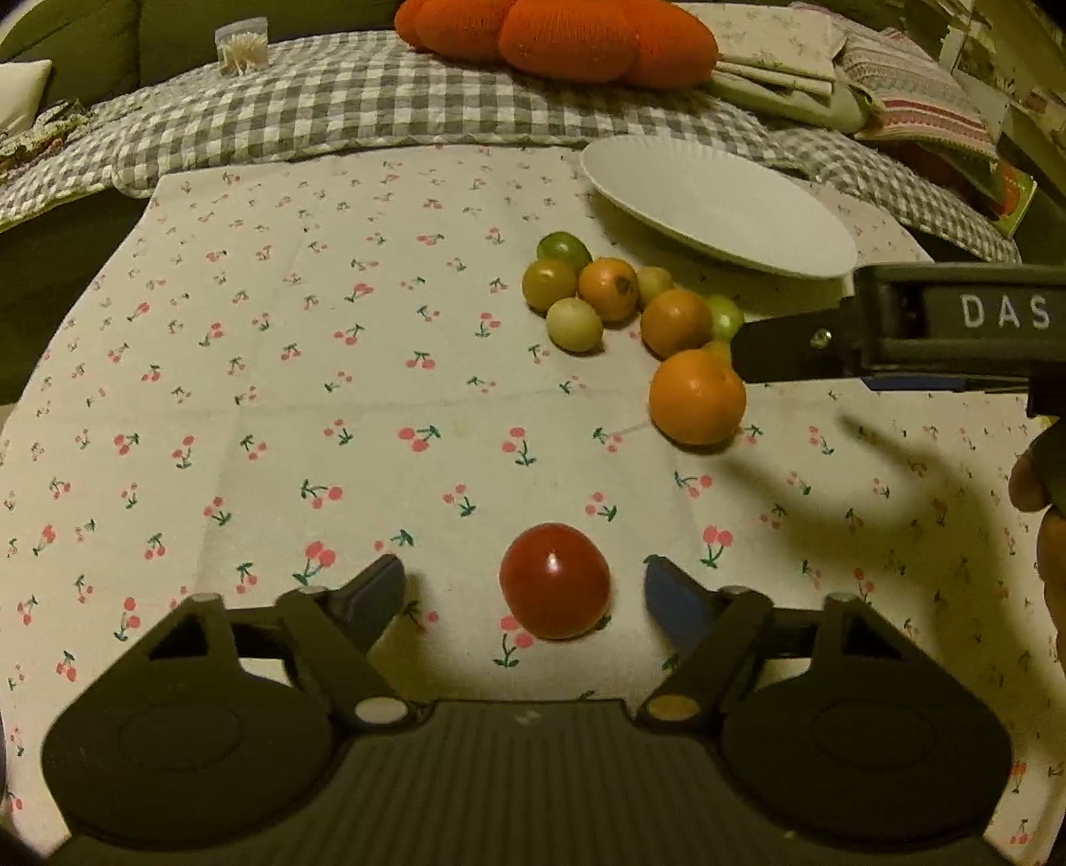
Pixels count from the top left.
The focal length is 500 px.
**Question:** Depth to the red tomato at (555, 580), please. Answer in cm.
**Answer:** 13.1 cm.

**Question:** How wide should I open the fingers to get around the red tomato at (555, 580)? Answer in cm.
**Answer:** 3.1 cm.

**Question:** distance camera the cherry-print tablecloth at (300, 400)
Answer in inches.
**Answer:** 8.0 in.

